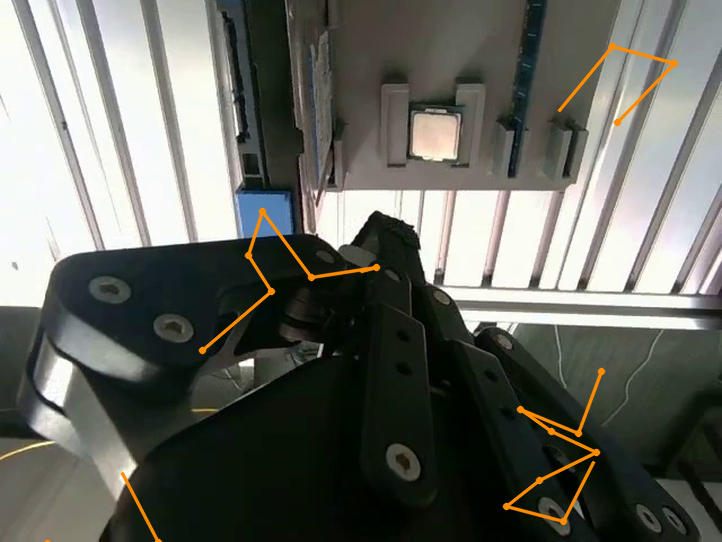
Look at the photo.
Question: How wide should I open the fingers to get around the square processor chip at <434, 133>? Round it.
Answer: Around 3 centimetres

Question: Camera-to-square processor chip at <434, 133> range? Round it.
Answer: Around 29 centimetres

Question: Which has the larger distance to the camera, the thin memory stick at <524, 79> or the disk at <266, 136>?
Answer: The thin memory stick

